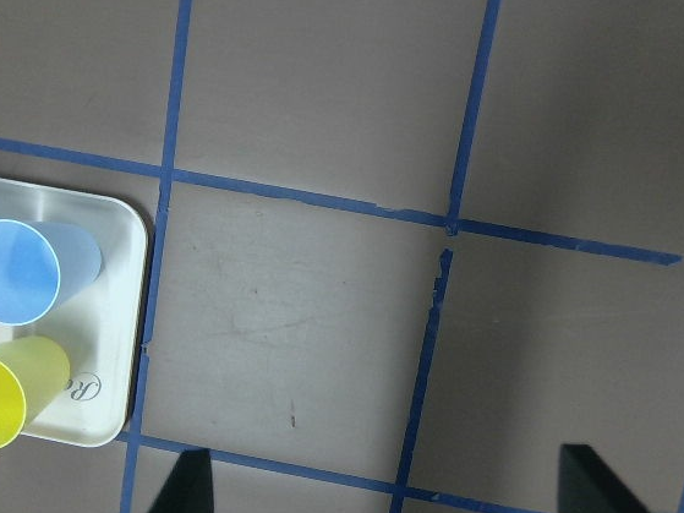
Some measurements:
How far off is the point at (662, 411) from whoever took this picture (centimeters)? Estimated at 47.5 cm.
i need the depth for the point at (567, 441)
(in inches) I'd say 19.0 in.
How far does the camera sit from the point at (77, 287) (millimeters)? Somewhere near 445 mm.
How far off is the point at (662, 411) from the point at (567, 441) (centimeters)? Straight line: 8.2 cm.
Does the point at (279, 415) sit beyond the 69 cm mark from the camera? no
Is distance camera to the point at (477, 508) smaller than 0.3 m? no
